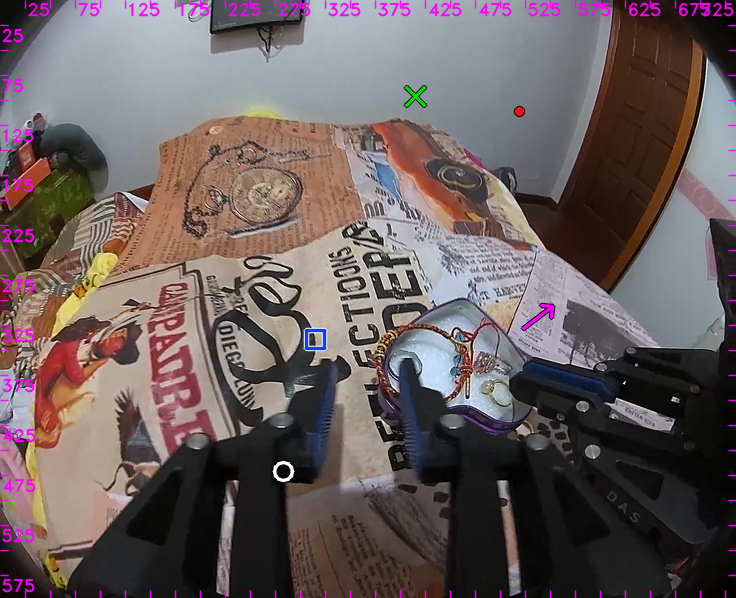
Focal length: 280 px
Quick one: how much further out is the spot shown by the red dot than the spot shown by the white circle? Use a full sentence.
The depth offset of the spot shown by the red dot relative to the spot shown by the white circle is 46.3 in.
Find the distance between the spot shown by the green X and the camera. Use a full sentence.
The camera sees the spot shown by the green X at a depth of 44.4 in.
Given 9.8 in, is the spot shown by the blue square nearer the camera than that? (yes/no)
yes
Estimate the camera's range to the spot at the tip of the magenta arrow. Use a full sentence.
From the look of it, the spot at the tip of the magenta arrow is 9.8 in from the camera.
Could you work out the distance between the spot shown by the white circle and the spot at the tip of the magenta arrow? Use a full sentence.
The estimated distance from the spot at the tip of the magenta arrow to the spot shown by the white circle is 11.3 in.
